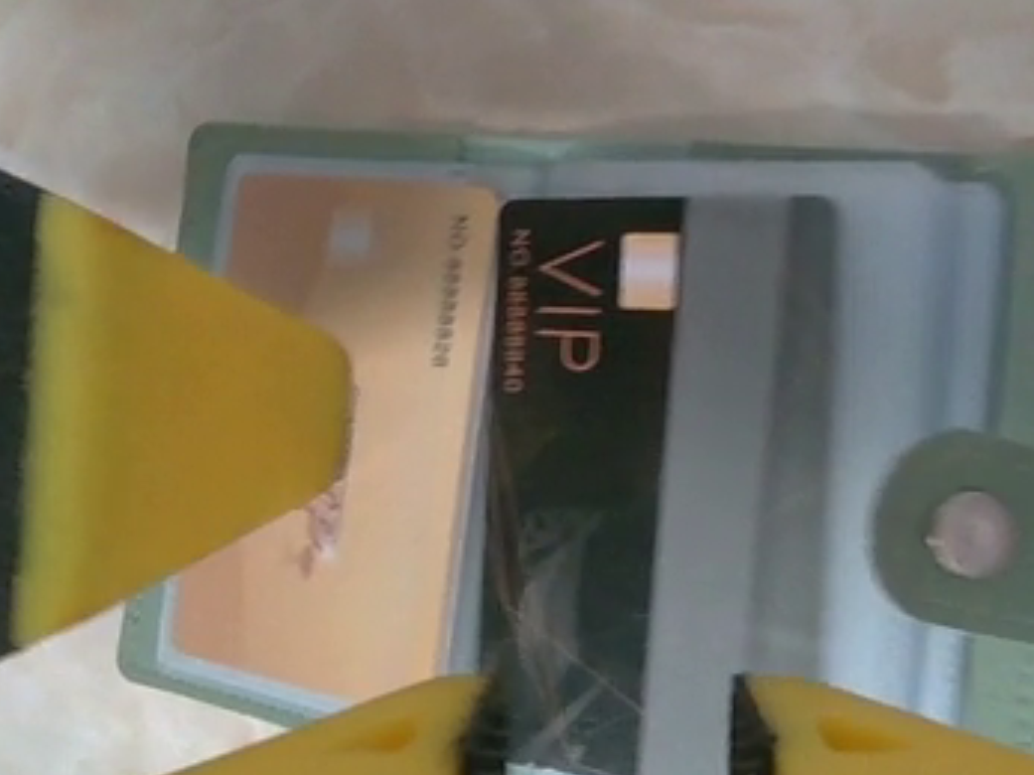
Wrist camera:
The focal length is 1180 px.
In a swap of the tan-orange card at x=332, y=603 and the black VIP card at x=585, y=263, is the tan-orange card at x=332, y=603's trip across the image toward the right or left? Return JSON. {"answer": "right"}
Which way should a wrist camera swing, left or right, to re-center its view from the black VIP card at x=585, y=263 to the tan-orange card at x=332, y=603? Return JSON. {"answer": "left"}
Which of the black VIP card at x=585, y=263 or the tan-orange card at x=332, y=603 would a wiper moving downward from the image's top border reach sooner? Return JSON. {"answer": "the black VIP card"}
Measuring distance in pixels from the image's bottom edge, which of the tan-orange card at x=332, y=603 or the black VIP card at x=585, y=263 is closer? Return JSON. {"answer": "the tan-orange card"}
